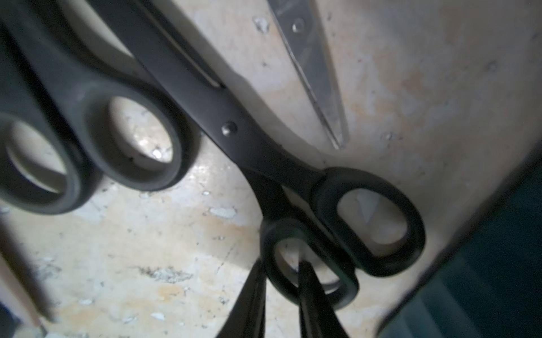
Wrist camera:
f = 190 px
Laterally, the all-black scissors seen at column 235, row 128 lies away from the gripper tips by 1.5 cm to the left.
The gripper's vertical error to the all-black scissors seen at column 235, row 128, expressed in its own frame, is 7.0 cm up.
